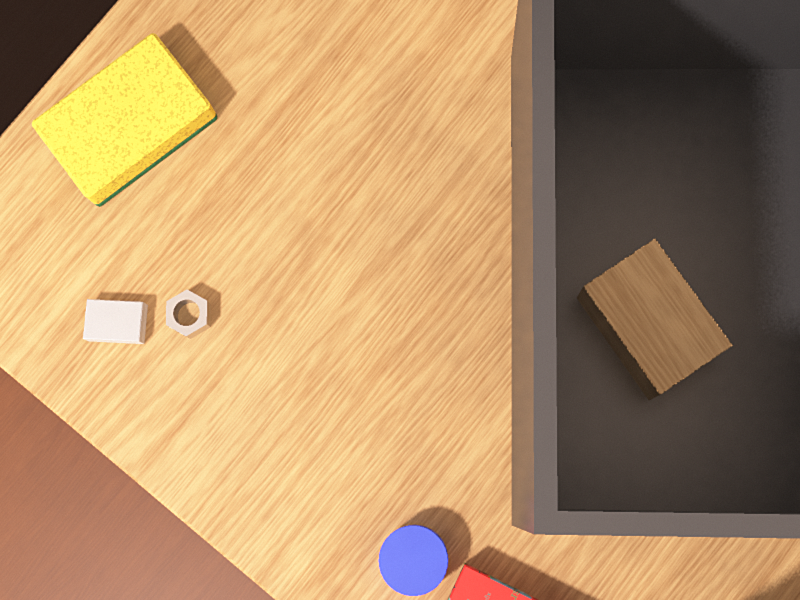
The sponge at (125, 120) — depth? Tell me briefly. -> Approximately 77.0 centimetres.
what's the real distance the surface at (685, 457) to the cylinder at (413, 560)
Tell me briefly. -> Looks like 17.7 centimetres.
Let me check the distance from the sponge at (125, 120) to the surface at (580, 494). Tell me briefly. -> Looks like 36.6 centimetres.
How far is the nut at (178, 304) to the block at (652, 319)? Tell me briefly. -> Somewhere around 29.2 centimetres.
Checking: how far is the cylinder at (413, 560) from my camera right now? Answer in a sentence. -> It's roughly 72.0 centimetres from the lens.
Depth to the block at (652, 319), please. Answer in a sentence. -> It's about 71.7 centimetres away.
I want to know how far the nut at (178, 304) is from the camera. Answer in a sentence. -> It's roughly 76.8 centimetres from the lens.
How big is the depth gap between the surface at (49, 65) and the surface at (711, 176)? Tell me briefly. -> 49.4 centimetres, approximately.
